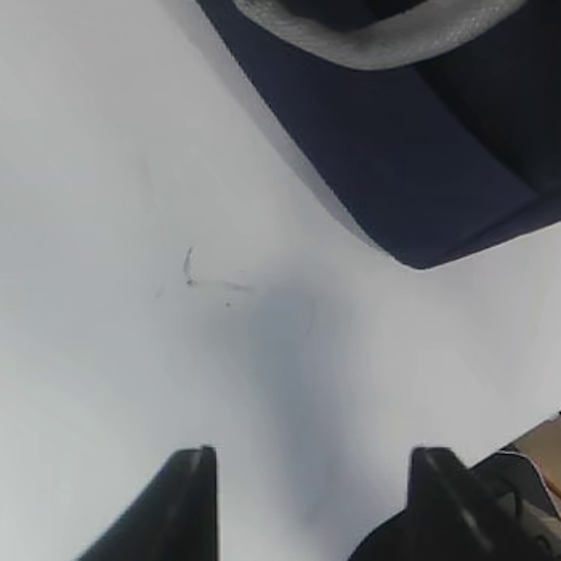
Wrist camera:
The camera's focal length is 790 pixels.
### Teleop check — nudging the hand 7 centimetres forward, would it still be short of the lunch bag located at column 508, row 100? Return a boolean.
True

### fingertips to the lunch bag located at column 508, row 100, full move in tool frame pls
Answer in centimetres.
6.2 centimetres to the right, 4.5 centimetres up, 15.5 centimetres forward.

